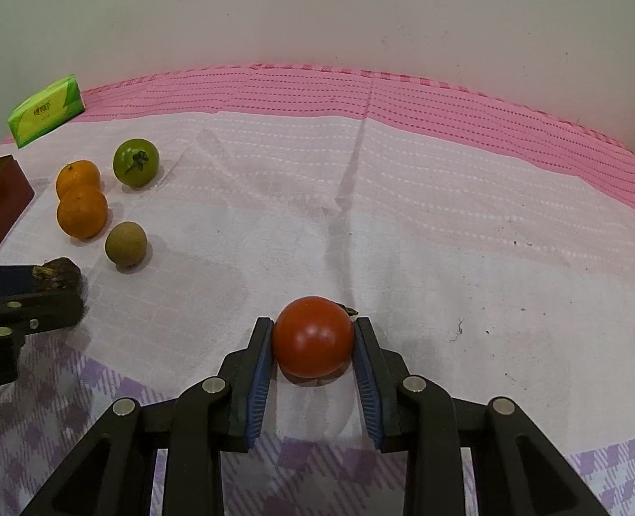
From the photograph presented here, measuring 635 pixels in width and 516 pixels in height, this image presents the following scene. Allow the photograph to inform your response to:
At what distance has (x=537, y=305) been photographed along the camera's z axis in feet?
0.446

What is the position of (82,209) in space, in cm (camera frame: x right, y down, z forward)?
(-15.0, -2.9, 15.0)

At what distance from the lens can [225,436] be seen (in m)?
0.066

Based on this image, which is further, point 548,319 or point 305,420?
point 548,319

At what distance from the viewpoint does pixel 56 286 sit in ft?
0.379

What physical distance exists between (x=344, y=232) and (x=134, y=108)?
1.081 feet

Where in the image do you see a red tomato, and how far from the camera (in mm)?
[314,337], 104 mm

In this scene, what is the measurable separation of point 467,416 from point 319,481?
0.060m

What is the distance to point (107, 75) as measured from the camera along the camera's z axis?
1.258ft

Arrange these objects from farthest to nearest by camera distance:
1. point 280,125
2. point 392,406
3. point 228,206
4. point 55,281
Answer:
point 280,125
point 228,206
point 55,281
point 392,406

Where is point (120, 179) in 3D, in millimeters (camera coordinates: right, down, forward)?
(-144, -56, 183)

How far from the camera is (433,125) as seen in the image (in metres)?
0.256

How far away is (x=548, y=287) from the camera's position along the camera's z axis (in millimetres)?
143

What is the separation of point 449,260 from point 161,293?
0.503 feet

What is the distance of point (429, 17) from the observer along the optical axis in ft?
0.884

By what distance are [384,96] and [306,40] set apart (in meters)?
0.146

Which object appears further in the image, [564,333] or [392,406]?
[564,333]

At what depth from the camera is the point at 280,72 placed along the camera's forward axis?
1.102ft
